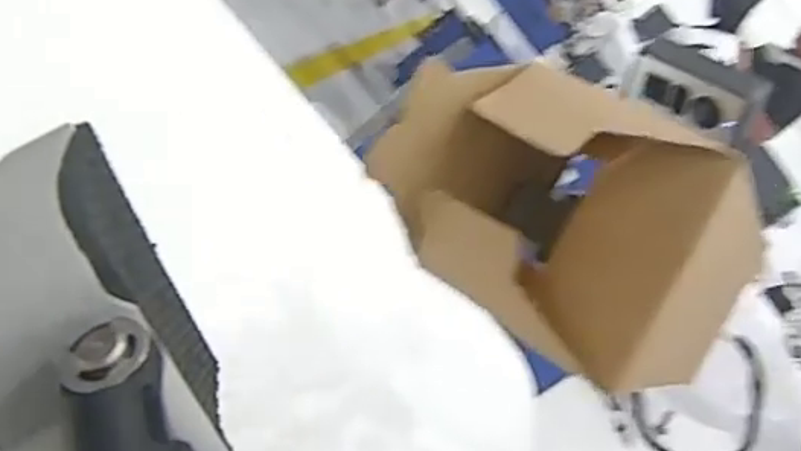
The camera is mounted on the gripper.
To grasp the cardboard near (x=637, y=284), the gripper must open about 0.080 meters.
